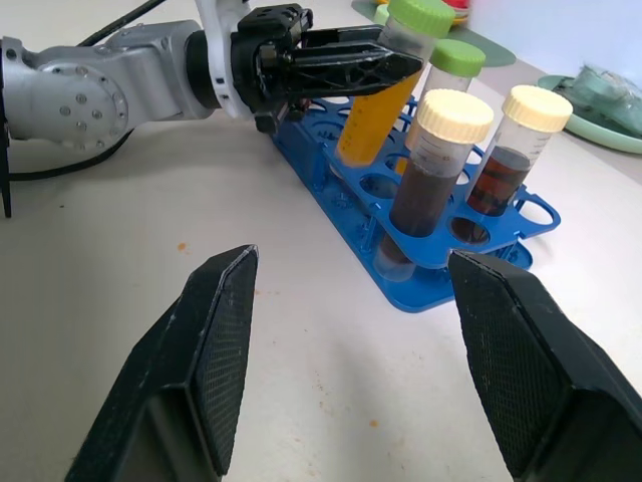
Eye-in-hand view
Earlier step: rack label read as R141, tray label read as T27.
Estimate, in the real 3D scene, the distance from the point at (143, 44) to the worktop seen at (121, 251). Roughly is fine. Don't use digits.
Twelve centimetres.
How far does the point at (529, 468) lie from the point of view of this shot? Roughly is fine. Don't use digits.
Seven centimetres.
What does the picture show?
A robot arm grips a tube of orange liquid at a blue rack holding other capped tubes on a pale table, with another gripper's jaws in the foreground.
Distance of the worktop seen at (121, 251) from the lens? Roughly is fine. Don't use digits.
Twenty-three centimetres.
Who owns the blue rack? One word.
Unknown
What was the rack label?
The rack label was R141.
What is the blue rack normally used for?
It is used to hold tubes upright.
